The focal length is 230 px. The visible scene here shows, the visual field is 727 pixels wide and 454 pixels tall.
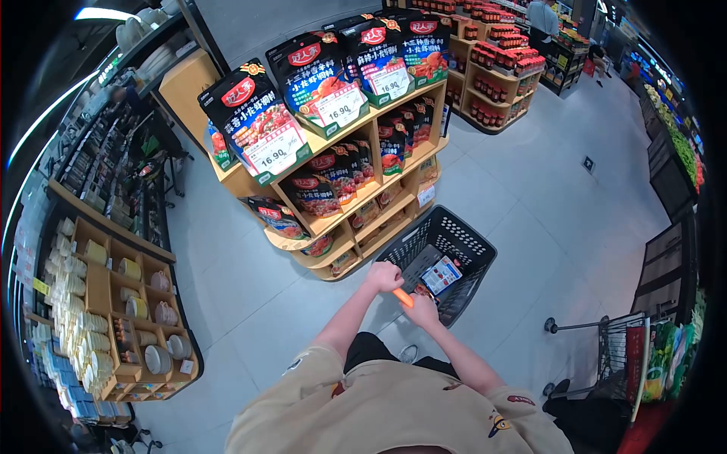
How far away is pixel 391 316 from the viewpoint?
1.436 metres

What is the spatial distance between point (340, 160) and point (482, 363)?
28.98 inches

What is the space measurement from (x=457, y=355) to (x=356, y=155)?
2.267ft

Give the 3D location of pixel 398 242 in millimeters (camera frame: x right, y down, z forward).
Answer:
(163, 25, 990)

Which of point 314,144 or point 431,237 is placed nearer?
point 314,144

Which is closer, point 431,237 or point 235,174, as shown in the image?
point 235,174

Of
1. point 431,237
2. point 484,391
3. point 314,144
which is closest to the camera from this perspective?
point 484,391

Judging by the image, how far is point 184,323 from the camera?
1.570 meters

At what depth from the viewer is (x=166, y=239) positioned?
2.142 meters

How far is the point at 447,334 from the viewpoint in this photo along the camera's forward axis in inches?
18.08

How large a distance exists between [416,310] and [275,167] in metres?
0.510

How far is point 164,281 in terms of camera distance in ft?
5.306

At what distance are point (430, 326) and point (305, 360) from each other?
0.313 meters

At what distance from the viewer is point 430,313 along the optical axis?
0.530 m

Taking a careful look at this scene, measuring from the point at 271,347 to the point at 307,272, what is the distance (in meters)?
0.593

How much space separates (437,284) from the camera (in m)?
1.316

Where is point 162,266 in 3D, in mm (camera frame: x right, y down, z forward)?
(-1983, 303, 1689)

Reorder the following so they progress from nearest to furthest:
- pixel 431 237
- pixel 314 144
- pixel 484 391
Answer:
pixel 484 391 → pixel 314 144 → pixel 431 237

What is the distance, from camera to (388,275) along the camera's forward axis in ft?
1.931

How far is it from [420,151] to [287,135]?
2.271ft

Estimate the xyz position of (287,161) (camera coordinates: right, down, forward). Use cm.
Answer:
(-18.8, -19.3, 56.3)

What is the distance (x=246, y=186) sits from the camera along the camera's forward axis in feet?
2.305

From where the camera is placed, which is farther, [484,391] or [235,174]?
[235,174]
